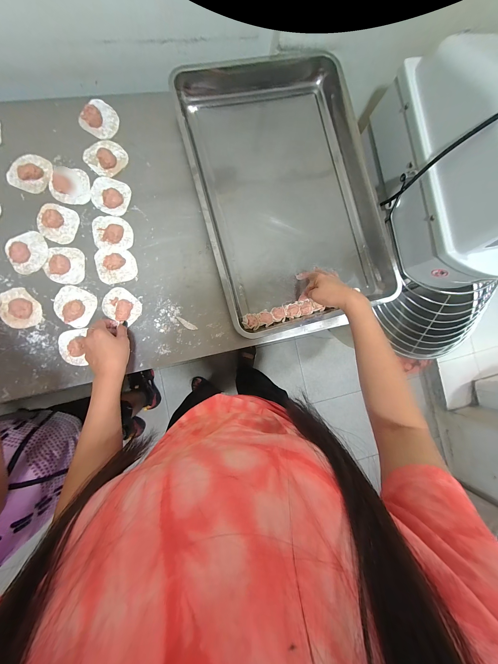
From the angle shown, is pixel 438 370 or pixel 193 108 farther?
pixel 438 370

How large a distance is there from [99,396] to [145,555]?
293mm

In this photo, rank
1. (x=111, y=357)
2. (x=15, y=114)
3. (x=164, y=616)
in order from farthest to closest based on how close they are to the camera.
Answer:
(x=15, y=114) → (x=111, y=357) → (x=164, y=616)

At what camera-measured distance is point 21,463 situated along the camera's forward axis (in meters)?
0.39

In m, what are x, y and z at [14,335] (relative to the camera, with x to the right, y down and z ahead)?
(-0.470, 0.008, 0.452)

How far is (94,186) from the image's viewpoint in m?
0.48

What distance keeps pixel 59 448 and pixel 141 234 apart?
1.543 ft

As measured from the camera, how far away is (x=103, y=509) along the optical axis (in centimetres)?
15.9

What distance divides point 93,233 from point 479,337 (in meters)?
1.95

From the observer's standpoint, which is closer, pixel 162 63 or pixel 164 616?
pixel 164 616

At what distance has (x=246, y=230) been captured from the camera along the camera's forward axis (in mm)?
527

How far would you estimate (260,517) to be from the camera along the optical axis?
152mm

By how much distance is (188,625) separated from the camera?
0.12 metres

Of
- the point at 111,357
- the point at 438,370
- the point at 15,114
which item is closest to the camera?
the point at 111,357

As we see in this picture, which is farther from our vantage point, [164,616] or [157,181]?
[157,181]

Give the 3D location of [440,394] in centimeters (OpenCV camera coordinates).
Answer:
(117.1, 38.3, 137.6)

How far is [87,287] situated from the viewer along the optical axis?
47.3 centimetres

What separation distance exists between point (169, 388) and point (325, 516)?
1162mm

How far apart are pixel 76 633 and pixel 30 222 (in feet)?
2.03

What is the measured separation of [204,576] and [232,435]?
4.27 inches

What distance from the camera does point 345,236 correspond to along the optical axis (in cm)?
55.6

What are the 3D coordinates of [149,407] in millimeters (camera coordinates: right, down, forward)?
(-498, 377, 1123)

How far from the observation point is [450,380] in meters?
1.35
